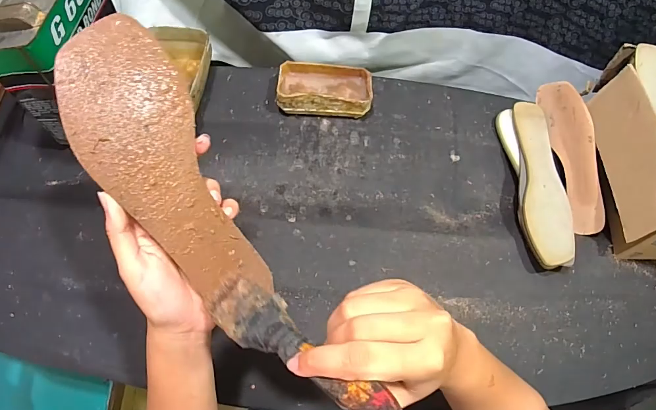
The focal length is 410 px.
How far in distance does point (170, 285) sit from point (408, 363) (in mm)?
160

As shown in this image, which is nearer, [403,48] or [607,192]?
[607,192]

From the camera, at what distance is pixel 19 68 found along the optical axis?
1.047 ft

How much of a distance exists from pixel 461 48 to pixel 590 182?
15.24 inches

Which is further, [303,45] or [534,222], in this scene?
[303,45]

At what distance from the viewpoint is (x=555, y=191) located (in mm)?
516

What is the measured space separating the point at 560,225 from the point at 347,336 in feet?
1.393

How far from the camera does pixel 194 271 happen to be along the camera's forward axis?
0.266 m

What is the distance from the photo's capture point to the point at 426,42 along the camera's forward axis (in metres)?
0.734

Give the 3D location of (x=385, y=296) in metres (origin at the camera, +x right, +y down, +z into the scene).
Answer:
(0.033, 0.051, 0.225)

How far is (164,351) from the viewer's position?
0.880ft

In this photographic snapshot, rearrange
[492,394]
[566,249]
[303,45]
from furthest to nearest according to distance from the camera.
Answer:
[303,45], [566,249], [492,394]

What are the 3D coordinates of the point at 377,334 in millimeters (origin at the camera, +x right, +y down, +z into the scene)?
(26, 65, 199)

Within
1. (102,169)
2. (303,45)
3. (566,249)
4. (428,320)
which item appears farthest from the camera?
(303,45)

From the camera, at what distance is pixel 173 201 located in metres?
0.254

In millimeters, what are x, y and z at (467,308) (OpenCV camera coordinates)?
(175, 127, 474)

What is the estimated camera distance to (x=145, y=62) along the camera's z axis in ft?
0.796

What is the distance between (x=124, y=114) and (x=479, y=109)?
1.685 ft

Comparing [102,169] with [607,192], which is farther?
[607,192]

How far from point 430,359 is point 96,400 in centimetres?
69.7

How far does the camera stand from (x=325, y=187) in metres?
0.550

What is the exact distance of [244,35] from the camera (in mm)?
808

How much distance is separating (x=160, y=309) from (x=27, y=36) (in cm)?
31.3
